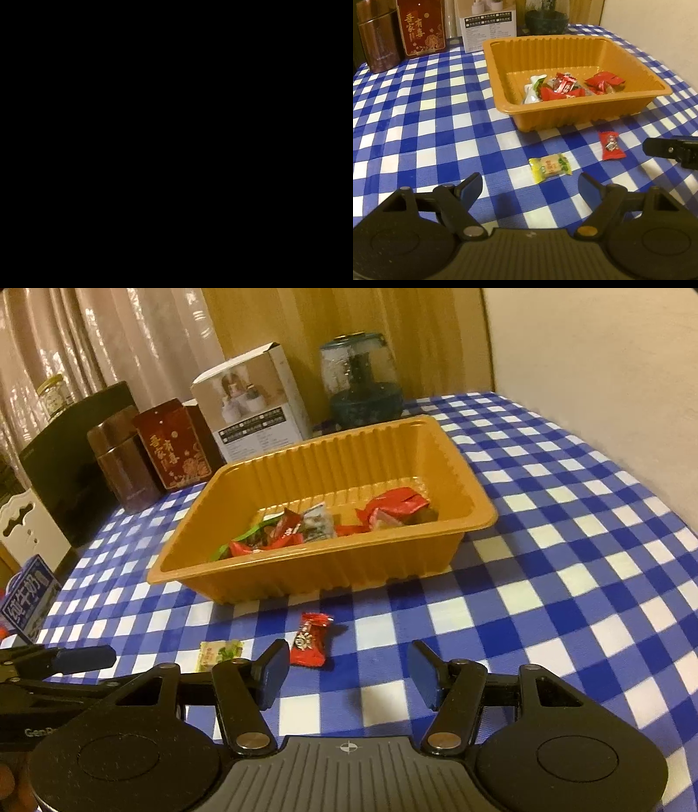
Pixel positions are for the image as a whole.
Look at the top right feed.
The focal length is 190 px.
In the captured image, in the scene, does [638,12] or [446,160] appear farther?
[638,12]

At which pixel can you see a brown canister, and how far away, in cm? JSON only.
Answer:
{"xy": [378, 42], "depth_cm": 30.6}

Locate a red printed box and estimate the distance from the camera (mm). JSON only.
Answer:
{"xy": [423, 25], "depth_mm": 346}

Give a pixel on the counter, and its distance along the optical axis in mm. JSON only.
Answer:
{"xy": [406, 120], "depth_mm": 261}

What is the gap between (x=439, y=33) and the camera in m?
0.380

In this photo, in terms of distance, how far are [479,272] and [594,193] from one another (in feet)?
0.277

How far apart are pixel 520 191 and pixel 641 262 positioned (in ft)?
0.552

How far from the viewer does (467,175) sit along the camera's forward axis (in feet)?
0.692

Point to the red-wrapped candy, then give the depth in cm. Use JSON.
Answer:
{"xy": [610, 145], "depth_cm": 23.3}

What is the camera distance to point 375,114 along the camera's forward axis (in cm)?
26.4

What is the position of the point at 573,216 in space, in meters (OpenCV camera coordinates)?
(0.049, 0.079, 0.184)

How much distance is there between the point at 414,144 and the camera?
9.18 inches

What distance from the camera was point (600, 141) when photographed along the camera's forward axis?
0.249 meters

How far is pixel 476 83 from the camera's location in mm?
332

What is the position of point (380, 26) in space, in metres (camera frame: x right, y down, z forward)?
(-0.330, -0.248, 0.286)

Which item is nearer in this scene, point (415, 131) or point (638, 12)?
point (415, 131)

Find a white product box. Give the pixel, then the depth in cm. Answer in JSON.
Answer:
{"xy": [489, 11], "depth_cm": 35.6}

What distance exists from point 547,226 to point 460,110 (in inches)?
8.09

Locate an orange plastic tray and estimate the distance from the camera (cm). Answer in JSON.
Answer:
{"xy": [656, 79], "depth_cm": 25.6}

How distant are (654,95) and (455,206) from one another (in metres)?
0.275

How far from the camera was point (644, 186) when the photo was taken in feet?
0.661

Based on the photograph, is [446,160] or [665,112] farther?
[665,112]

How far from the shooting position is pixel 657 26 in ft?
1.326
